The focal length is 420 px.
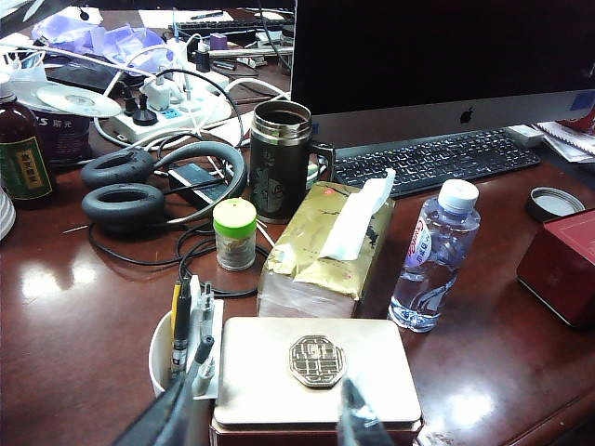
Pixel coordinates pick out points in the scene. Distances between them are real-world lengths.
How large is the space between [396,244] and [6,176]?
0.522 meters

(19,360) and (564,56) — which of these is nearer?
(19,360)

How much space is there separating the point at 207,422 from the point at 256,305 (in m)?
0.187

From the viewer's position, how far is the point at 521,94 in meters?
0.753

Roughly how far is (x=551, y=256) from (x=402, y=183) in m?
0.264

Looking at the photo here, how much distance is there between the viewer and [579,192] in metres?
0.759

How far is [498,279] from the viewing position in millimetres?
562

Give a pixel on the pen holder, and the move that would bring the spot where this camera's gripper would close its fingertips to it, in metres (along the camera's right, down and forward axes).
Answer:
[160, 361], offset (-0.098, 0.068, 0.222)

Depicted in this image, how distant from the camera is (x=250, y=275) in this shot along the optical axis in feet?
1.714

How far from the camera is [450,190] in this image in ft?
1.265

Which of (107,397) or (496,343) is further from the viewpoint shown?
(496,343)

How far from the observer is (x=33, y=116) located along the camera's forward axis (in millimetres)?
537

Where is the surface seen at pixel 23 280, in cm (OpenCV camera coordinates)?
(-31.8, 6.7, 48.4)

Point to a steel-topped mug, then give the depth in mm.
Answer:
(279, 160), 543 mm

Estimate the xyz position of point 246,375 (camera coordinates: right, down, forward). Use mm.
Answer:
(-42, 117, 321)

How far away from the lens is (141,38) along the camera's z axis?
0.942 metres

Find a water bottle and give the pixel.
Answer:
(432, 255)

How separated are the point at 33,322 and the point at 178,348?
8.78 inches

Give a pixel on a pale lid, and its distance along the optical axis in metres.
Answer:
[251,372], 0.323 metres

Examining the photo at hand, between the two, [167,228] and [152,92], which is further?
[152,92]

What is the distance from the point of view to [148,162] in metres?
0.609

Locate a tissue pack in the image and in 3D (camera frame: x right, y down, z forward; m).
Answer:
(318,245), at (0.016, 0.025, 0.437)
